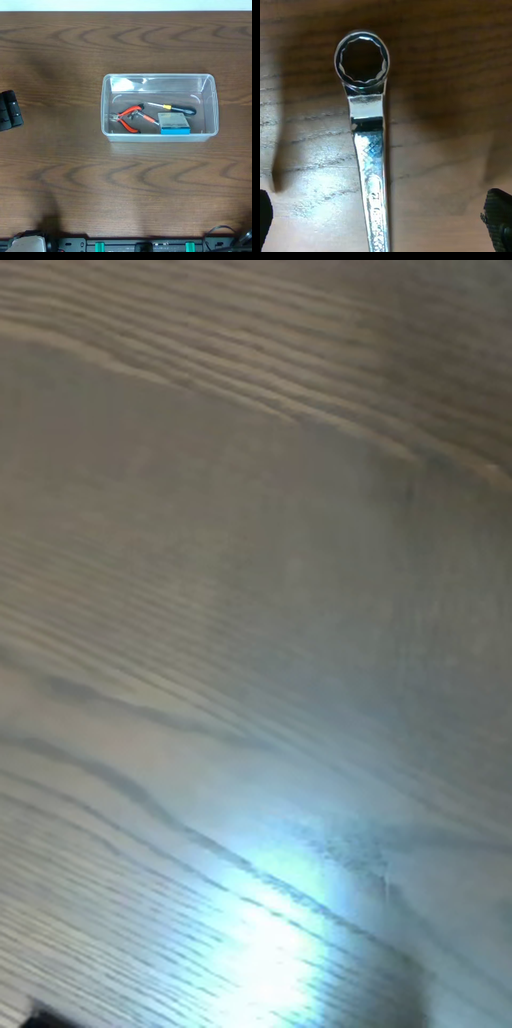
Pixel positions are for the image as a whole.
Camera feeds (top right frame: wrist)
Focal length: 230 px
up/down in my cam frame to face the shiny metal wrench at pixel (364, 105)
Up, in the image.
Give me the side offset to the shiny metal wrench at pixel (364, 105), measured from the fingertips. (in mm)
3 millimetres left or so.
